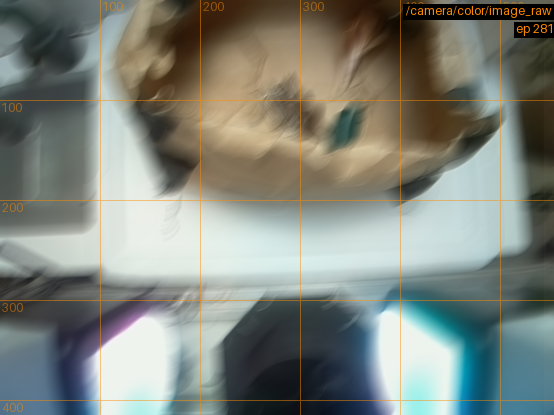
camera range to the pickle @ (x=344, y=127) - 26.9 centimeters
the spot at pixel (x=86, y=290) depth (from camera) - 28.4 centimeters
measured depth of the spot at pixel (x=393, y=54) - 27.9 centimeters
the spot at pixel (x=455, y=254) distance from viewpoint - 27.0 centimeters
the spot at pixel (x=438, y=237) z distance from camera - 27.2 centimeters
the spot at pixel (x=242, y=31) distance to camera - 28.8 centimeters
